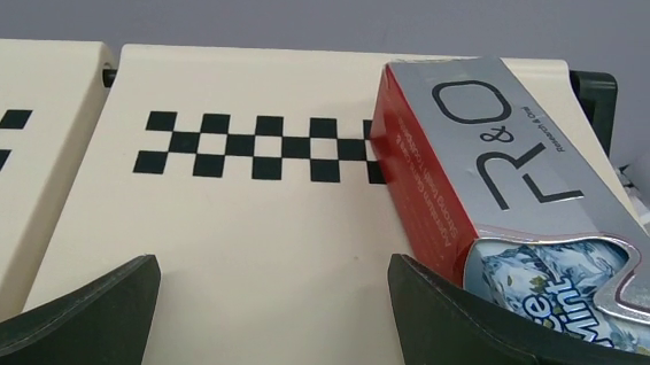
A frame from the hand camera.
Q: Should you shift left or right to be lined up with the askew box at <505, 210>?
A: Right!
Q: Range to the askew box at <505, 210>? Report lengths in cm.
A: Close to 12.8 cm.
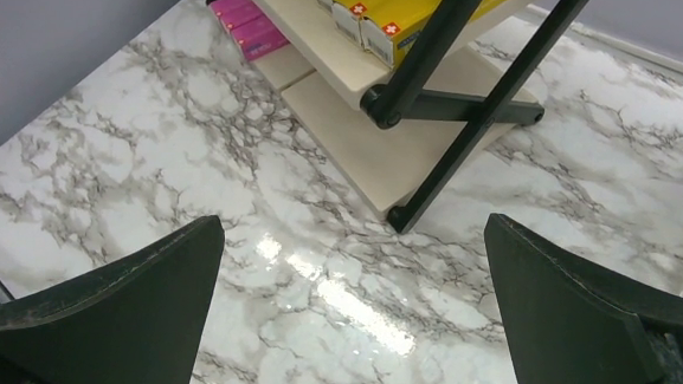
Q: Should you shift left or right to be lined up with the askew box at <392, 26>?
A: Right!
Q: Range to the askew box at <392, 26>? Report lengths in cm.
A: Close to 32.1 cm.
